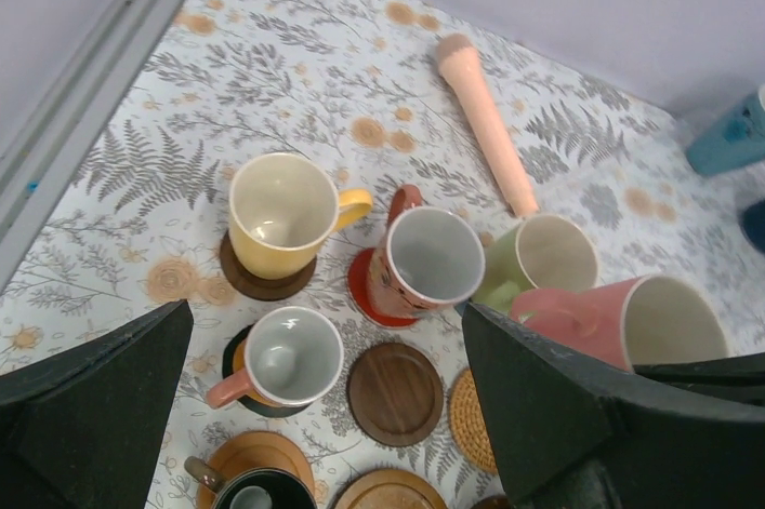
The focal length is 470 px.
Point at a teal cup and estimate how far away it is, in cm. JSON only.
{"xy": [749, 135], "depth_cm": 55.3}
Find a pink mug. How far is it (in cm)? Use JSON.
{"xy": [426, 266], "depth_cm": 42.8}
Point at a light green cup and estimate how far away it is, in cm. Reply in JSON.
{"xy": [541, 255], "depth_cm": 44.4}
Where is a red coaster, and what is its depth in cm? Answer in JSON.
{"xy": [357, 277], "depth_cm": 44.8}
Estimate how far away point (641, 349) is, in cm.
29.1
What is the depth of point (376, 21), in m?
0.586
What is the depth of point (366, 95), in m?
0.537
